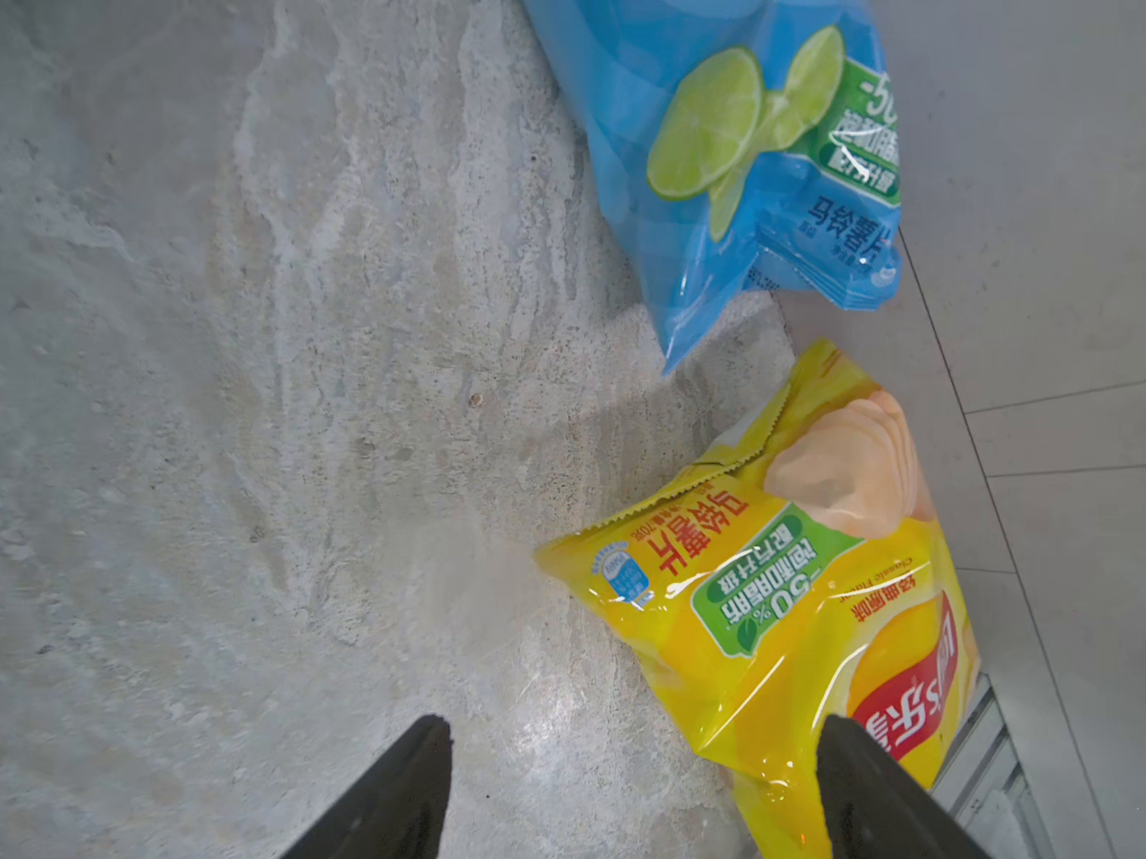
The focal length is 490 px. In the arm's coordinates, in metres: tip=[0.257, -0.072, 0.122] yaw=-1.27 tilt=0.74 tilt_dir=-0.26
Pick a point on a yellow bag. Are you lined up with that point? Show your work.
Yellow bag: pixel (773, 616)
Where the gripper would land if lowered vertically: (518, 629)
Error right in the picture ≈ 0.072 m
Error up in the picture ≈ 0.010 m
Picture right, in the arm's axes = (cos(yaw), sin(yaw)) = (cos(-1.27), sin(-1.27)) = (0.296, -0.955)
Picture up, in the arm's axes = (-sin(yaw), cos(yaw)) = (0.955, 0.296)
Move = error right · picture right + error up · picture up = 0.072 · (0.296, -0.955) + 0.010 · (0.955, 0.296) = (0.031, -0.066) m
Target = tip + move = (0.257, -0.072) + (0.031, -0.066) = (0.288, -0.138) m
Length of the move = √(0.031² + (-0.066)²) = 0.073 m
Lined up (within 0.02 m)? 0.073 ≥ 0.02, so no
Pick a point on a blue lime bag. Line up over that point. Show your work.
Blue lime bag: pixel (727, 150)
Where the gripper would land if lowered vertically: (518, 629)
Error right in the picture ≈ 0.044 m
Error up in the picture ≈ 0.153 m
Picture right, in the arm's axes = (cos(yaw), sin(yaw)) = (cos(-1.27), sin(-1.27)) = (0.296, -0.955)
Picture up, in the arm's axes = (-sin(yaw), cos(yaw)) = (0.955, 0.296)
Move = error right · picture right + error up · picture up = 0.044 · (0.296, -0.955) + 0.153 · (0.955, 0.296) = (0.159, 0.003) m
Target = tip + move = (0.257, -0.072) + (0.159, 0.003) = (0.416, -0.069) m
Length of the move = √(0.159² + 0.003²) = 0.159 m
Already lined up (within 0.02 m)? 0.159 ≥ 0.02, so no
